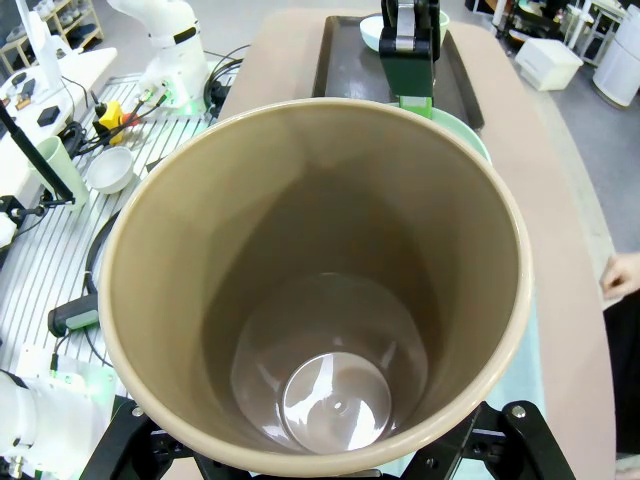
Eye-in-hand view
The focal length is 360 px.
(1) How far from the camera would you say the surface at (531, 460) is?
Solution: Roughly 0.068 meters from the viewpoint.
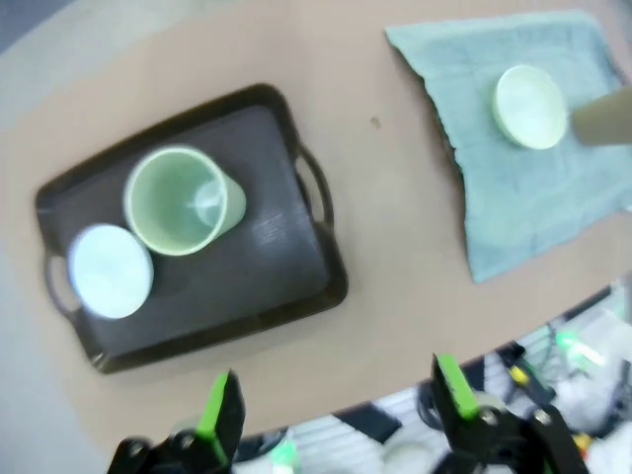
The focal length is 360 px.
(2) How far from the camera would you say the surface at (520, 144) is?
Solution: Roughly 0.384 meters from the viewpoint.
